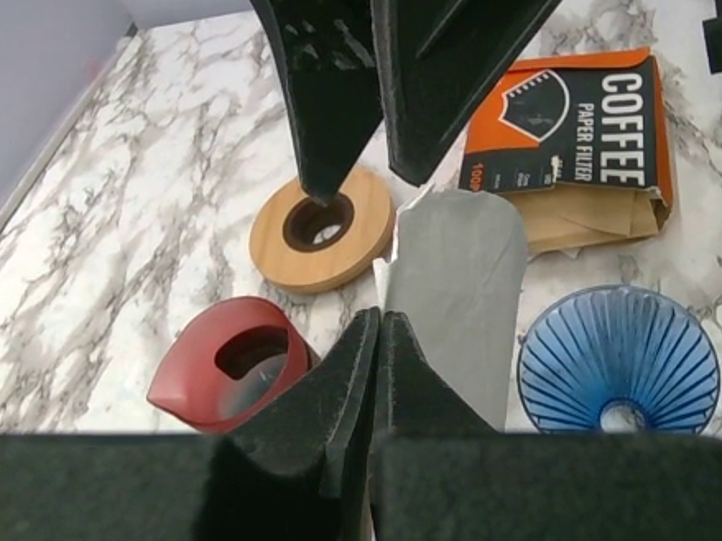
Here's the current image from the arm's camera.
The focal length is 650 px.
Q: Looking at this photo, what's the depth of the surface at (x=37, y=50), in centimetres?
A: 79.2
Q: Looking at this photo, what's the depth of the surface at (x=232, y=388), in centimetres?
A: 37.9
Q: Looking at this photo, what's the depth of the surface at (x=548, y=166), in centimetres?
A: 42.4
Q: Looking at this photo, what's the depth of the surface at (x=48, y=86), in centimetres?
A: 80.9
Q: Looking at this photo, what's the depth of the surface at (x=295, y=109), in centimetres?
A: 25.8
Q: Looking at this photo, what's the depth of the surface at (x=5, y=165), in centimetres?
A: 76.1
